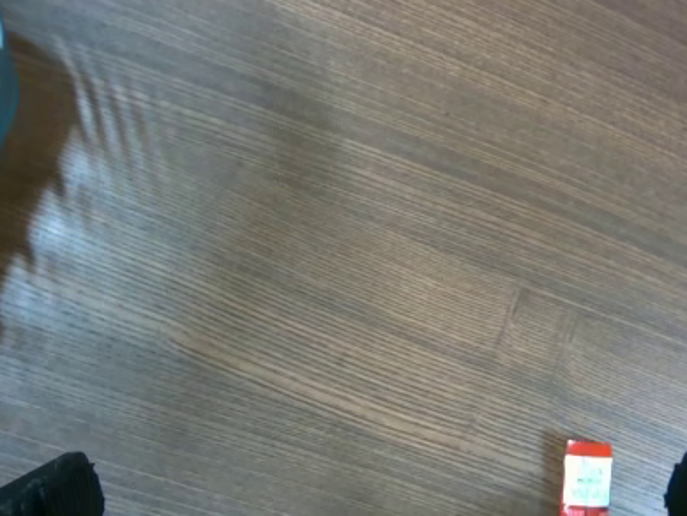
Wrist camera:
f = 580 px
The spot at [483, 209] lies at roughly 0.317 metres from the camera.
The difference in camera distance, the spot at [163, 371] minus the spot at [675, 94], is -0.058 metres.
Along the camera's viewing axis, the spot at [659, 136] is 0.337 metres out.
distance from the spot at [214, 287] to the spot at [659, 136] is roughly 0.275 metres
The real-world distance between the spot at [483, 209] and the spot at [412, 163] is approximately 0.047 metres.
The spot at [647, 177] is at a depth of 0.332 metres.
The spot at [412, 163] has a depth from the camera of 0.317 metres.
